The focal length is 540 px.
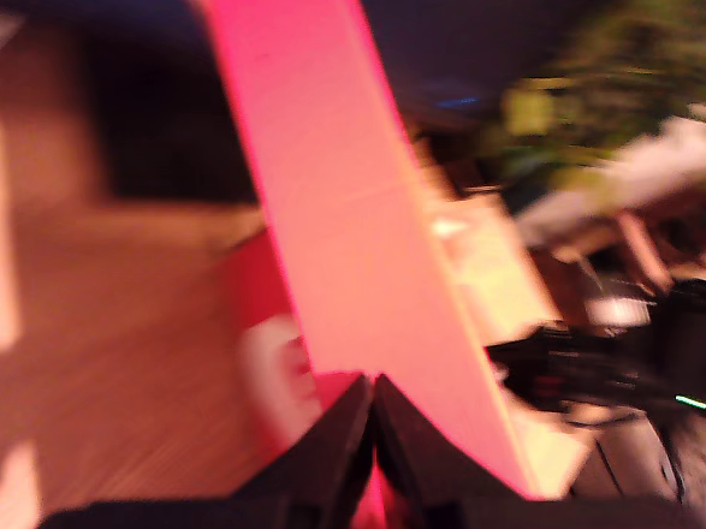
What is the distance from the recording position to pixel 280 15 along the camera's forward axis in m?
0.151

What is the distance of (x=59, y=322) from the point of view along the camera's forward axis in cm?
32.5

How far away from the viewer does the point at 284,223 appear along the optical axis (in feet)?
0.465

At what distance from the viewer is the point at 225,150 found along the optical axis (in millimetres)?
466

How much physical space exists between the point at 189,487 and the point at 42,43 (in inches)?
12.58

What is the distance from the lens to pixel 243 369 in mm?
399

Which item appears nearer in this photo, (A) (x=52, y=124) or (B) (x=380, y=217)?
(B) (x=380, y=217)

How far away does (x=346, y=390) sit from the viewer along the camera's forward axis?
12.1 cm

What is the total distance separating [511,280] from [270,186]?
65.8 centimetres

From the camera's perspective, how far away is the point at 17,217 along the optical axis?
0.333 metres

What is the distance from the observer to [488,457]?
122mm

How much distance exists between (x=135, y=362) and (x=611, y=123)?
677 mm

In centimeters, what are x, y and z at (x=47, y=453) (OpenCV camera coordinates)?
(-16.5, 10.3, 29.5)

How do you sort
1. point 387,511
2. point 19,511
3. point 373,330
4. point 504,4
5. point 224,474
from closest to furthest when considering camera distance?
point 387,511, point 373,330, point 19,511, point 224,474, point 504,4

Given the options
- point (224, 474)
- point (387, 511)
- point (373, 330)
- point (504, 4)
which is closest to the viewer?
point (387, 511)

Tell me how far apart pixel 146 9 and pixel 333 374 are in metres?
0.264

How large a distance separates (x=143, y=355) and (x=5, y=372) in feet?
0.252

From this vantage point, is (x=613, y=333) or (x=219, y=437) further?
(x=613, y=333)

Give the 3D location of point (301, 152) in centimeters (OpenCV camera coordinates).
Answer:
(-1.4, -3.0, 14.4)

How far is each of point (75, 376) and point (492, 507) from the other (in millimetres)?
320

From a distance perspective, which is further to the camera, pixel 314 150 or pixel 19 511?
pixel 19 511

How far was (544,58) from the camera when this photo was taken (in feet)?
1.845

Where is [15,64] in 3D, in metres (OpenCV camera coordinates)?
(-0.224, -0.133, 0.368)
